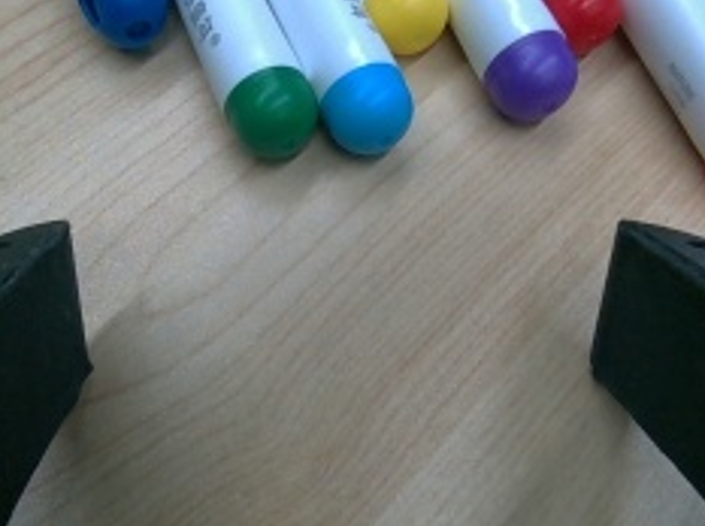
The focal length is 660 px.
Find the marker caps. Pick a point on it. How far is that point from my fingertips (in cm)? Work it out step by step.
Where the fingertips would meet: pixel (328, 255), depth ≈ 10.8 cm
Marker caps: pixel (370, 104), depth ≈ 10.6 cm
Forward = object depth − fingertip depth = 10.6 − 10.8 = -0.2 cm
Right of the fingertips ≈ 0.7 cm
Down from the fingertips ≈ -2.4 cm
Total distance = √(forward² + right² + down²) = √((-0.2)² + 0.7² + (-2.4)²) = 2.5 cm
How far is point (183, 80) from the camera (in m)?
0.12
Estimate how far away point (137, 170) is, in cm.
11.5
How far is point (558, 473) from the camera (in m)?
0.09
